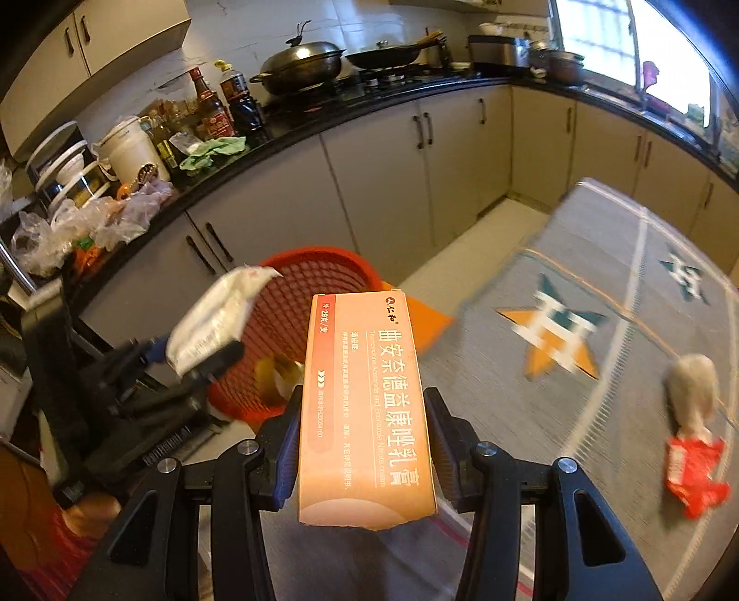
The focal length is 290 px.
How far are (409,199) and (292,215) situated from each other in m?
0.471

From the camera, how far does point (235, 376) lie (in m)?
0.294

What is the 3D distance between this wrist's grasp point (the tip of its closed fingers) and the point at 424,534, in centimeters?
10.2

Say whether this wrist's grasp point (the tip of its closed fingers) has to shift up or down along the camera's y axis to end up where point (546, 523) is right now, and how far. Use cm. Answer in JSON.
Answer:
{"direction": "down", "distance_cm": 2.1}

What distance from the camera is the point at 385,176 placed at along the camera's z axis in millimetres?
837

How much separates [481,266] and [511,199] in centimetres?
67.1

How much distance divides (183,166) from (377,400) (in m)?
0.746

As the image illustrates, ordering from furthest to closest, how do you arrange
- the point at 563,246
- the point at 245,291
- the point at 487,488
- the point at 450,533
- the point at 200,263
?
1. the point at 200,263
2. the point at 563,246
3. the point at 245,291
4. the point at 450,533
5. the point at 487,488

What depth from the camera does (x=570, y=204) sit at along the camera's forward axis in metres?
0.287

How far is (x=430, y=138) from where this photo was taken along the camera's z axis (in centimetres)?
85.0

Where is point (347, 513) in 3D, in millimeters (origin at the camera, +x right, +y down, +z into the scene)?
(-5, 62, 74)

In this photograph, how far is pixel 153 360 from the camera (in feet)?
0.579

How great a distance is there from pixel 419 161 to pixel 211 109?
709 millimetres

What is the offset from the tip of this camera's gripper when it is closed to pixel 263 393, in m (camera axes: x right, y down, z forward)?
(-0.124, 0.054, 0.192)

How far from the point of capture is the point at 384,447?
0.296 feet

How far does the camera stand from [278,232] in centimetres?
71.7

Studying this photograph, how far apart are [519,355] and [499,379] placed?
0.088ft

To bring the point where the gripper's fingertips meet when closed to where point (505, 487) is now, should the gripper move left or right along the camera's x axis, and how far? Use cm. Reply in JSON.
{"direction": "right", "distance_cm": 3.5}

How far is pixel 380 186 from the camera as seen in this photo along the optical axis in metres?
0.849

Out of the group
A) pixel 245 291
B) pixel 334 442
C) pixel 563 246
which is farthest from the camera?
pixel 563 246

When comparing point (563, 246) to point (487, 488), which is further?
point (563, 246)

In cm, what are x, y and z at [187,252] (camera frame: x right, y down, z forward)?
(-42.6, -16.0, 57.2)

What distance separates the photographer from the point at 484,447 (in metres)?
0.074

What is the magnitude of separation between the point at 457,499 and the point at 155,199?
689mm

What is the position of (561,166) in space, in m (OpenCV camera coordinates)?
(1.015, -0.786, 1.040)

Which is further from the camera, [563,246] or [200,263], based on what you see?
[200,263]

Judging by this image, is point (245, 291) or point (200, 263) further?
point (200, 263)
